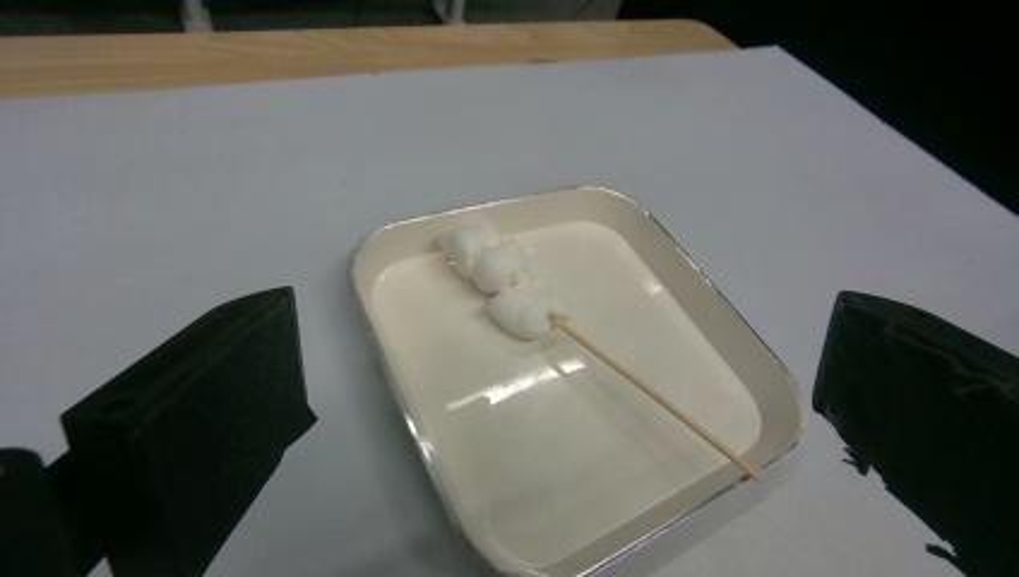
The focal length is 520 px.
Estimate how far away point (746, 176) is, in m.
0.338
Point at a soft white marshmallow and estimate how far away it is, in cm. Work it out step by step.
Location: (522, 306)
Edges: (505, 328), (550, 288)
Size in pixels = √((550 - 505)² + (328 - 288)²) = 60 px
Actual size ≈ 2.5 cm
Depth = focal length · actual size / size in pixels = 520 · 2.5 / 60 = 21.7 cm
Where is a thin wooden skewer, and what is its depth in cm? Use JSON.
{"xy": [556, 320], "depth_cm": 21.5}
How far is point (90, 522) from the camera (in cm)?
5.5
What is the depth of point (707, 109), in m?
0.385
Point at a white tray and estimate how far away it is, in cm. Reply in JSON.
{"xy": [570, 472], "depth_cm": 18.7}
